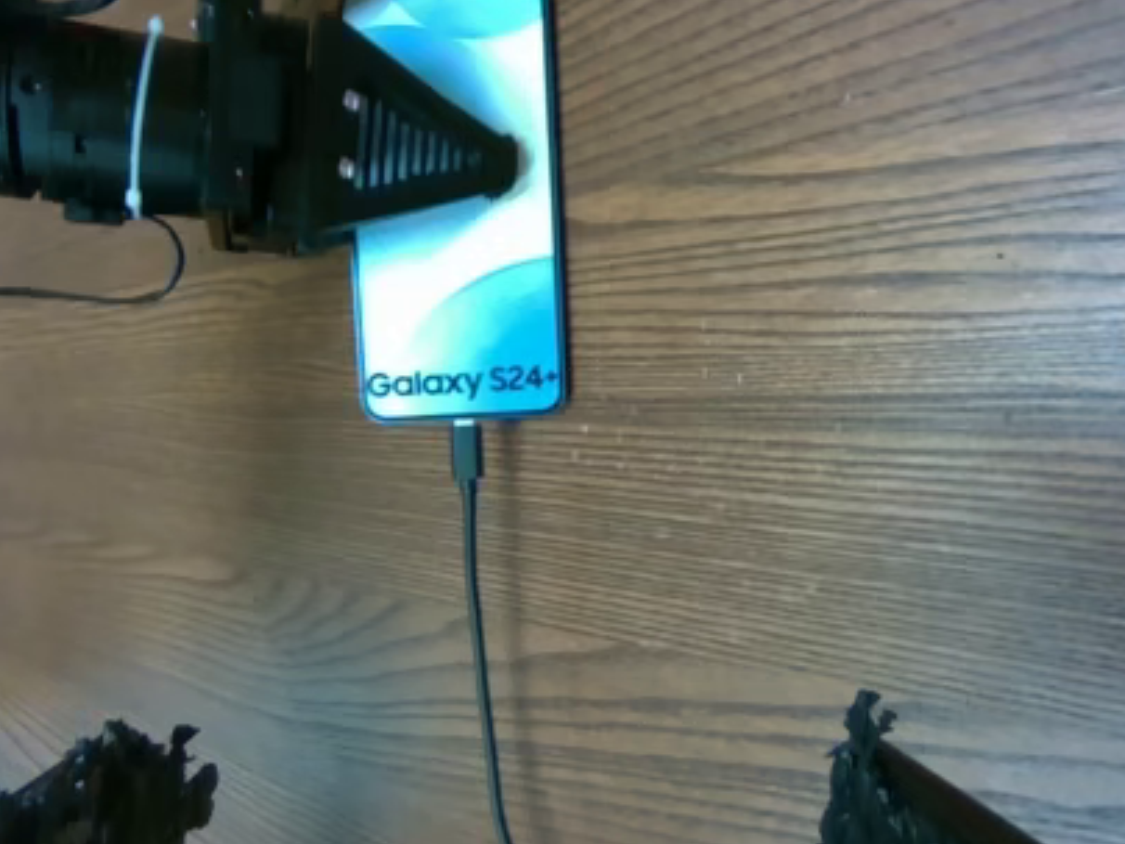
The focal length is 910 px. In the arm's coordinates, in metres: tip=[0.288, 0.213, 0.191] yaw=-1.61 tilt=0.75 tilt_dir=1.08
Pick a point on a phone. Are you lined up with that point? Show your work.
Phone: at (460, 260)
Going straight down, the gripper lands at: (983, 506)
Offset right in the image ≈ -0.176 m
Offset up in the image ≈ 0.073 m
Image right, in the arm's axes = (cos(yaw), sin(yaw)) = (cos(-1.61), sin(-1.61)) = (-0.039, -0.999)
Image up, in the arm's axes = (-sin(yaw), cos(yaw)) = (0.999, -0.039)
Move = offset right × image right + offset up × image up = -0.176 × (-0.039, -0.999) + 0.073 × (0.999, -0.039) = (0.080, 0.173) m
New position = tip + move = (0.288, 0.213) + (0.080, 0.173) = (0.368, 0.386) m
Distance to move = √(0.080² + 0.173²) = 0.191 m
Lined up (within 0.02 m)? 0.191 ≥ 0.02, so no
